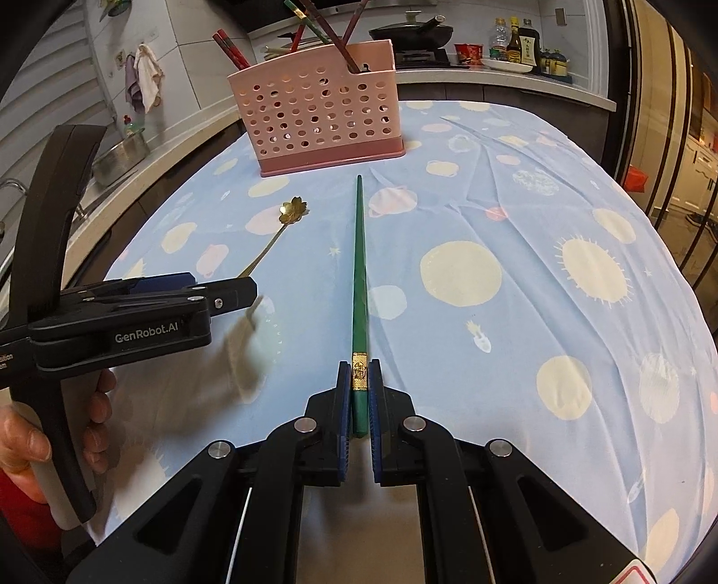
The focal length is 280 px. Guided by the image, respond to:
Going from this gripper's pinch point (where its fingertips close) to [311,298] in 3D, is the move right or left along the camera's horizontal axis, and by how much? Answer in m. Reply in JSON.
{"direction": "left", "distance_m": 0.031}

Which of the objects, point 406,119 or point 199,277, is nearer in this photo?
point 199,277

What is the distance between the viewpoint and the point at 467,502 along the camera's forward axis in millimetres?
45

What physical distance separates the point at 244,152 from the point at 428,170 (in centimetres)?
35.6

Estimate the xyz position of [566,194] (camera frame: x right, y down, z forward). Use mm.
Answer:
(201, -105, 203)

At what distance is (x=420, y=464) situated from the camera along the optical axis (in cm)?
6.4

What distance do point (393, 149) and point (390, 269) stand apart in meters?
0.192

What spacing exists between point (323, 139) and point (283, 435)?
1.000 ft

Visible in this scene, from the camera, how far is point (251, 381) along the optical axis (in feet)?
0.455

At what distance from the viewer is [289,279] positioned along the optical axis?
0.183 metres

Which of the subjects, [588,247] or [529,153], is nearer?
[588,247]

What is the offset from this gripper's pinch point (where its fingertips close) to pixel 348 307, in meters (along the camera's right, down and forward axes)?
(-0.008, -0.034, 0.031)

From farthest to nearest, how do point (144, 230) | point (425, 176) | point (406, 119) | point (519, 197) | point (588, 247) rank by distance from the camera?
point (406, 119), point (144, 230), point (425, 176), point (519, 197), point (588, 247)

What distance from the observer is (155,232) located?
0.972ft

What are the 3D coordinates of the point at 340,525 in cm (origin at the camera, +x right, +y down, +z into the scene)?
(-0.8, 9.2, 8.8)

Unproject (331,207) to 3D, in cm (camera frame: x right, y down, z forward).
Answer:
(-2.5, -8.3, 23.3)

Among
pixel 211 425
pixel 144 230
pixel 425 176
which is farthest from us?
pixel 144 230

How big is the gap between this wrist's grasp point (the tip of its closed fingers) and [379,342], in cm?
2.3

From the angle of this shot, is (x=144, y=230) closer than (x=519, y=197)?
No

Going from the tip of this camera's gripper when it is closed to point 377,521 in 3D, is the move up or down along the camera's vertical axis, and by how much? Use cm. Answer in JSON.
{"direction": "down", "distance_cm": 5.2}

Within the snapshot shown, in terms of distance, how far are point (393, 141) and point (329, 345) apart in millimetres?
251

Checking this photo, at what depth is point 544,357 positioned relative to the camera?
0.389 ft

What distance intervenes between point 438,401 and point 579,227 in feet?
0.622

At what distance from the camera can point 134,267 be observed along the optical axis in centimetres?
25.2

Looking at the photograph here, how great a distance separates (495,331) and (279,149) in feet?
1.003

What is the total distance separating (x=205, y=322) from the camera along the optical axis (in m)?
0.105

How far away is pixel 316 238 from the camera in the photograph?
207mm
